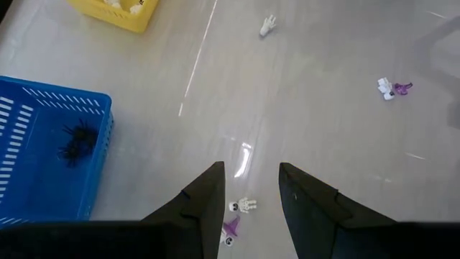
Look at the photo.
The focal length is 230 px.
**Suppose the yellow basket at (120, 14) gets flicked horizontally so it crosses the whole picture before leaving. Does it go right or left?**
right

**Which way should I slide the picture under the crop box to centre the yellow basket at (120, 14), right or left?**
right

